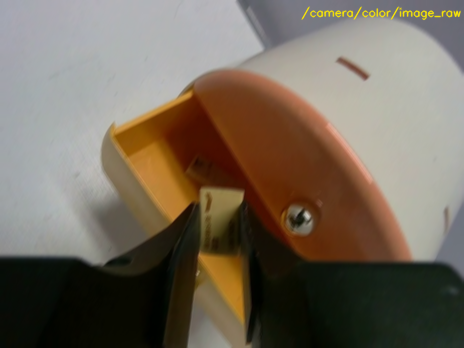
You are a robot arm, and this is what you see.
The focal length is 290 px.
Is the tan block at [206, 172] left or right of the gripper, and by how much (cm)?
left: 1.8 cm

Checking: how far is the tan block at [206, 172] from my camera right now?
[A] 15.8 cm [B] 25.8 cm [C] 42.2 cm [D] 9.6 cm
B

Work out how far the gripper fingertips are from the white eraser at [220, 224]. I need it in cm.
1.3 cm

